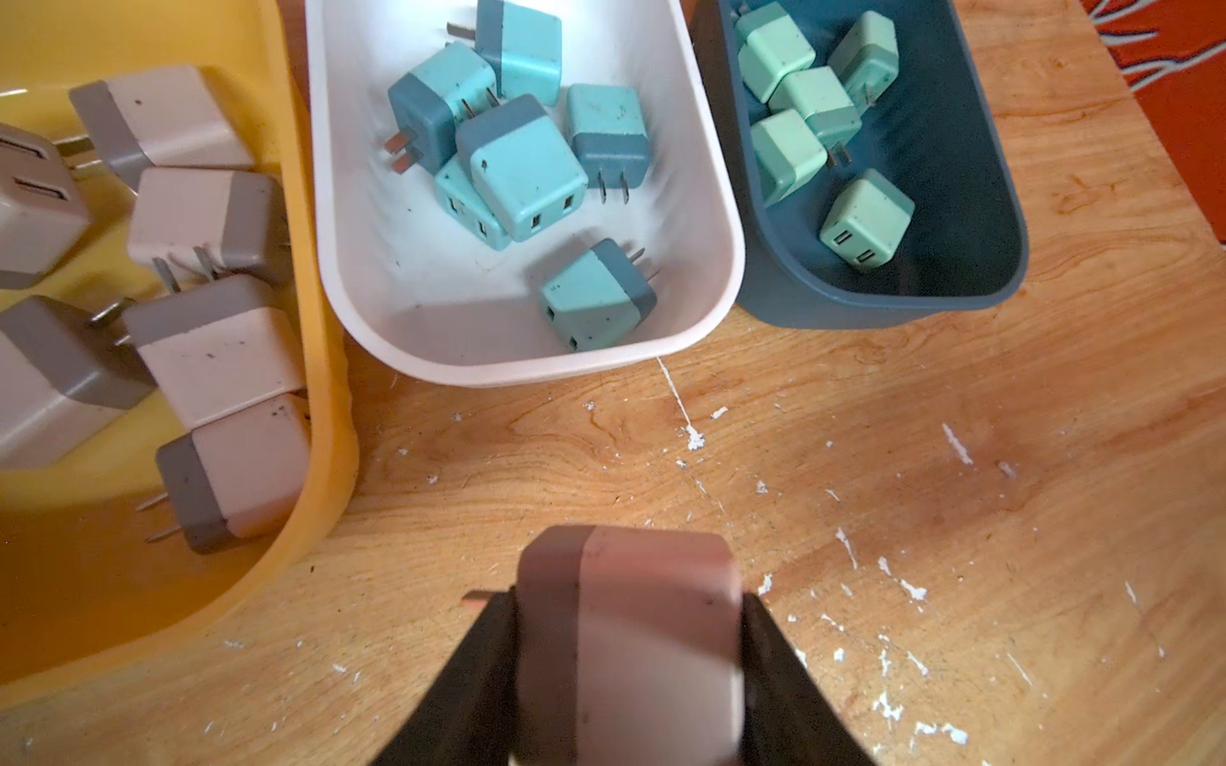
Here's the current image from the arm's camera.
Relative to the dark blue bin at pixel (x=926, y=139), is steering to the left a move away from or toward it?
Away from

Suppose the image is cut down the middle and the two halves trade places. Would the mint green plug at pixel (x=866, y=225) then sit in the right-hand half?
No

